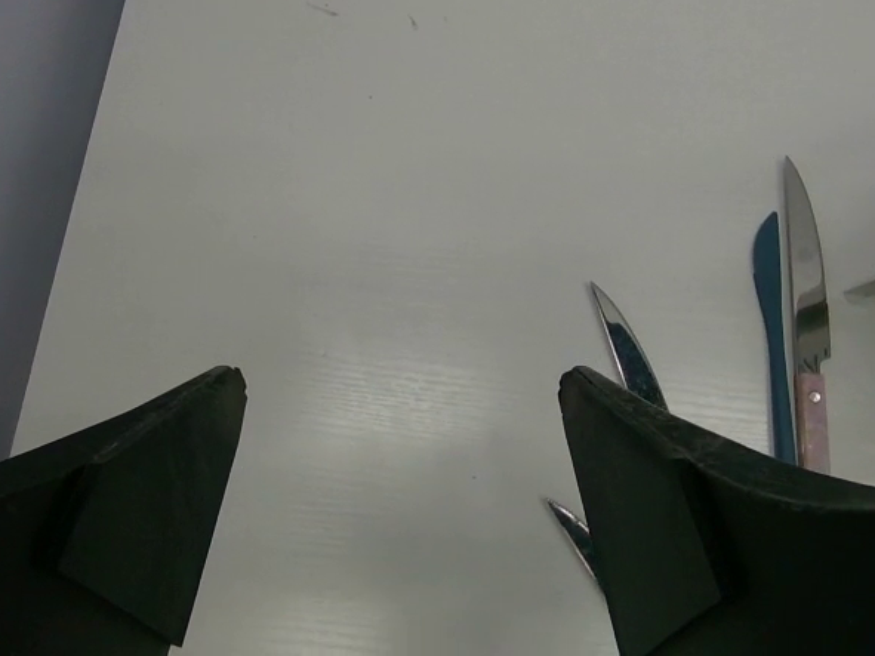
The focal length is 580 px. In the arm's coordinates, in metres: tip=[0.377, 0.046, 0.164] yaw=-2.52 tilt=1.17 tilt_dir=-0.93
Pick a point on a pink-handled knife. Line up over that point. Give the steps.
Pink-handled knife: at (806, 259)
Spot straight below the gripper: (425, 424)
Error right in the image ≈ 0.204 m
Error up in the image ≈ 0.084 m
Image right, in the arm's axes = (cos(yaw), sin(yaw)) = (cos(-2.52), sin(-2.52)) = (-0.813, -0.582)
Image up, in the arm's axes = (-sin(yaw), cos(yaw)) = (0.582, -0.813)
Move = error right × image right + error up × image up = 0.204 × (-0.813, -0.582) + 0.084 × (0.582, -0.813) = (-0.117, -0.187) m
Goal = tip + move = (0.377, 0.046) + (-0.117, -0.187) = (0.260, -0.141) m
Length of the move = √((-0.117)² + (-0.187)²) = 0.221 m
Lined up already (within 0.02 m)? 0.221 ≥ 0.02, so no
